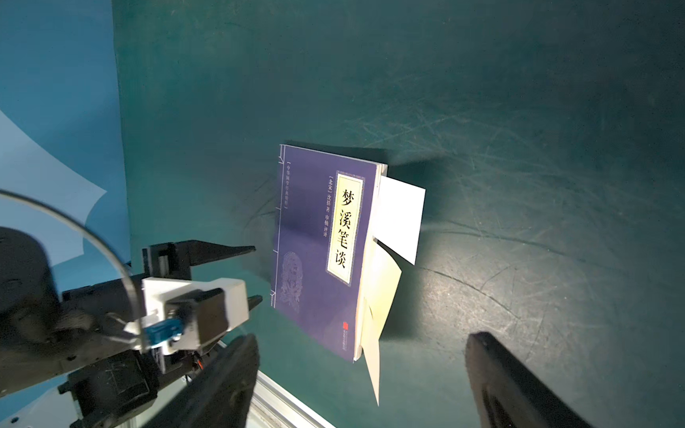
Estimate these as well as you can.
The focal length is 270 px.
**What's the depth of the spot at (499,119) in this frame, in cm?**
17.8

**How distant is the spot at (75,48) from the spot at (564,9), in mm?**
718

